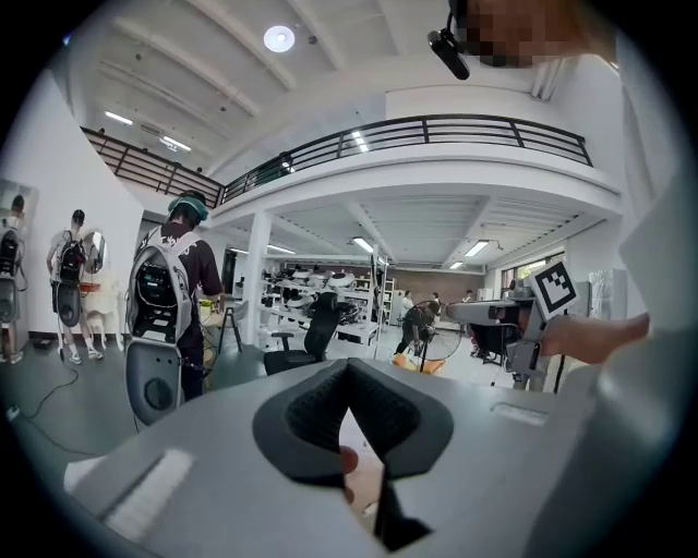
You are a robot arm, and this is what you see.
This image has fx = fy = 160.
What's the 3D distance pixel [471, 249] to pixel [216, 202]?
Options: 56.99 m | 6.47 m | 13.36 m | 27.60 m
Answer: 6.47 m
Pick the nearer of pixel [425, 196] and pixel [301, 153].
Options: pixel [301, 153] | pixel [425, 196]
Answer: pixel [425, 196]
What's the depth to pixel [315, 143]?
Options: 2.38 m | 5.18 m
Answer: 2.38 m
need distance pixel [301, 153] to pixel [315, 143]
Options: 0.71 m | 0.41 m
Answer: 0.41 m
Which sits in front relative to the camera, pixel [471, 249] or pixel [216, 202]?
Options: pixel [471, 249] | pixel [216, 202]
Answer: pixel [471, 249]
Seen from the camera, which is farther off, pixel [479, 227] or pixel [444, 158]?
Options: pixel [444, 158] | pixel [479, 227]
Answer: pixel [479, 227]
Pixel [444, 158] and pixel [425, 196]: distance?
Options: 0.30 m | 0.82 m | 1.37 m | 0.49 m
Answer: 0.82 m
